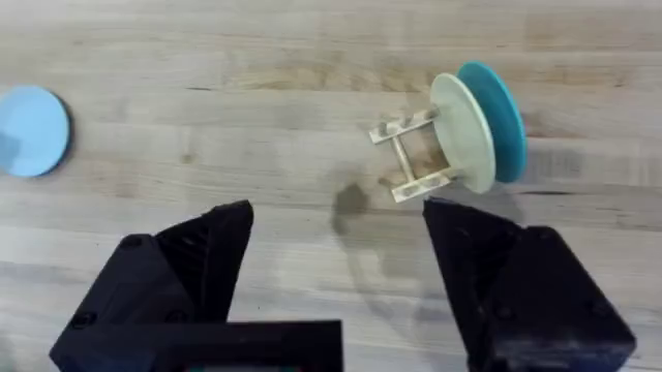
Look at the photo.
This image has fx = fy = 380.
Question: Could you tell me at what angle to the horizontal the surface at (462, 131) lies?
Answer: 83°.

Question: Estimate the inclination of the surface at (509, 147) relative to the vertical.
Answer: 16°.

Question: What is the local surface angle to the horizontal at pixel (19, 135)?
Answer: 1°.

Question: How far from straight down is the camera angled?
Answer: 9°.

